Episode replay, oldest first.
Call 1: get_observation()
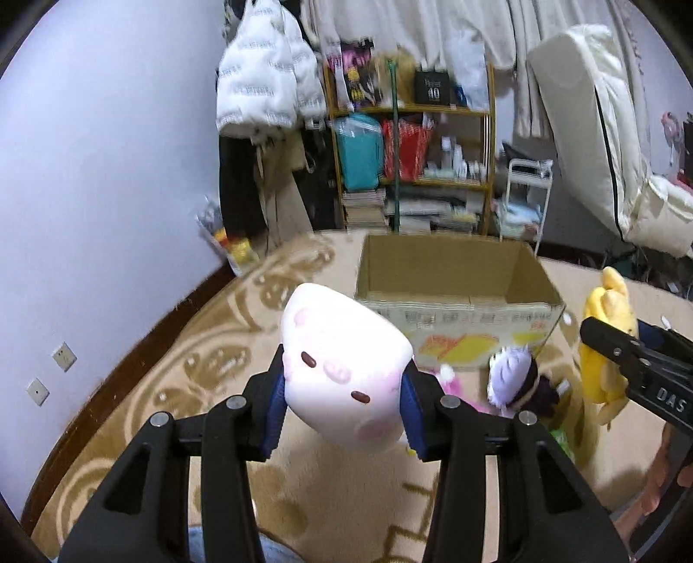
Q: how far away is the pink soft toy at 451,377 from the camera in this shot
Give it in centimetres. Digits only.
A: 23.5
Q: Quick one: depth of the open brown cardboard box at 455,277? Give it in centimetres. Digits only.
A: 38.3
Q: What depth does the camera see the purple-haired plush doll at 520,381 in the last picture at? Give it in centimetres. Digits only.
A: 23.1
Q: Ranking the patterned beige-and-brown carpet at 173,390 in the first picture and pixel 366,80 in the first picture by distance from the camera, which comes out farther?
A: pixel 366,80 in the first picture
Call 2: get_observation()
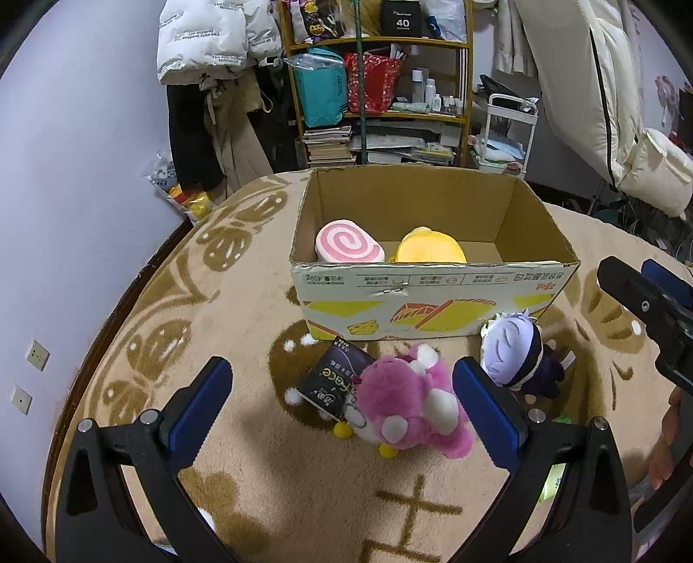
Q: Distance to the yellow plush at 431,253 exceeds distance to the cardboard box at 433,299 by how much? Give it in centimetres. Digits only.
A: 6.3
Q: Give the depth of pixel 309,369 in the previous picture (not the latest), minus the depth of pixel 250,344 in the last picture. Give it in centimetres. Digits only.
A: -16.6
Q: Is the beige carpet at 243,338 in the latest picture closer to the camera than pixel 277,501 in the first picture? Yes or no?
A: no
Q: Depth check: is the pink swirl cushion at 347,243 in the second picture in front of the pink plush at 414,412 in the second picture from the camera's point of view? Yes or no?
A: no
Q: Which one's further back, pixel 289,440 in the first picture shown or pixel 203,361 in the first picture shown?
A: pixel 203,361 in the first picture shown
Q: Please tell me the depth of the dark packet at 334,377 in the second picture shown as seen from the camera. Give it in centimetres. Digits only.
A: 21.8
